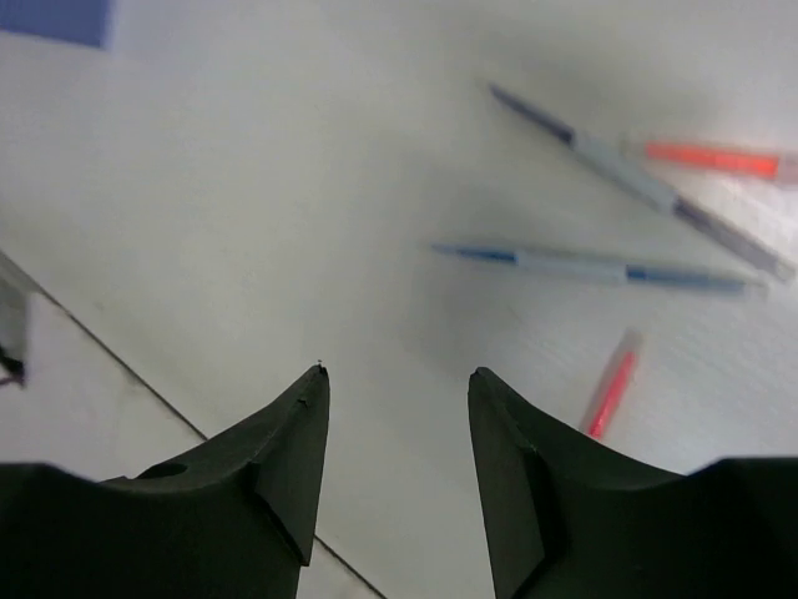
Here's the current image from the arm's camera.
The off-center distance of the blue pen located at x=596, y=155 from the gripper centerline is 8.4 centimetres right.
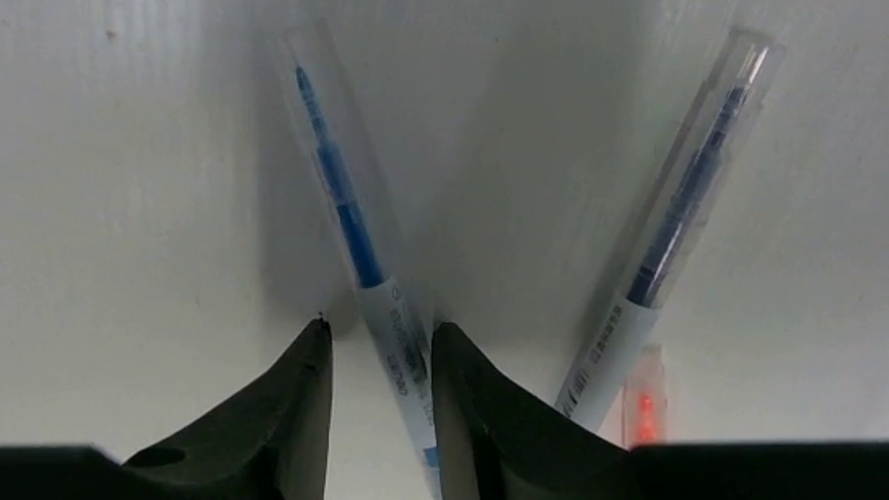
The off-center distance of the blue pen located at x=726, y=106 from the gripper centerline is 6.4 centimetres right.
